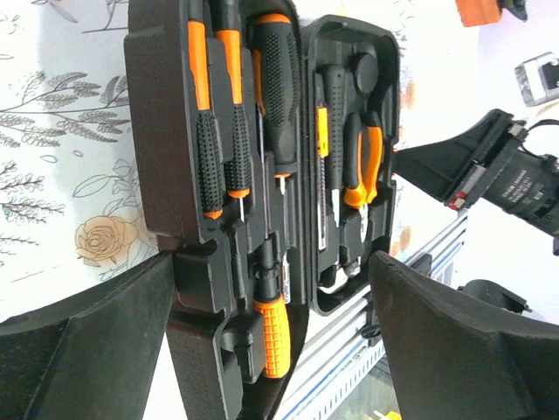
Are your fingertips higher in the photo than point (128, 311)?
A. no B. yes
B
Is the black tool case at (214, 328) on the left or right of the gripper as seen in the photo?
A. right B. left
B
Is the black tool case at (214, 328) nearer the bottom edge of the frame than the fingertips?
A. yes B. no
A
